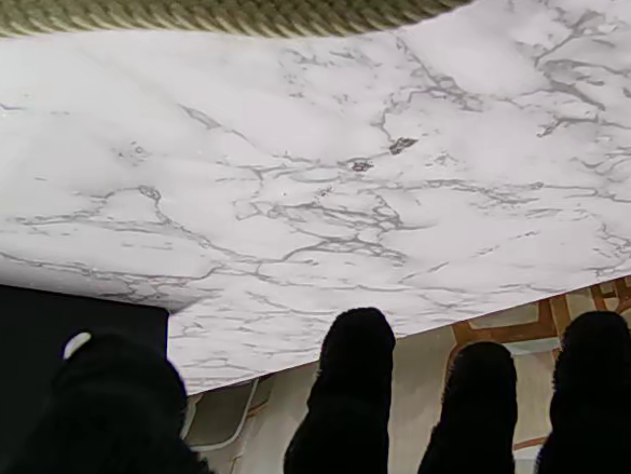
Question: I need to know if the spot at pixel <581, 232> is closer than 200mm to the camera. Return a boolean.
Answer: false

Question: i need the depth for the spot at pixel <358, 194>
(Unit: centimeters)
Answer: 30.4

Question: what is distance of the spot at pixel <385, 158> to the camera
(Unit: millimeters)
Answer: 269

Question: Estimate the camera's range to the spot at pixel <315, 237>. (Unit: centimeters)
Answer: 35.2

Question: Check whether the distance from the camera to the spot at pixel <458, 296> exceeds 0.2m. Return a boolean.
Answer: true

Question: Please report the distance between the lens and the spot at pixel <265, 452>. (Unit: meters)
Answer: 0.852

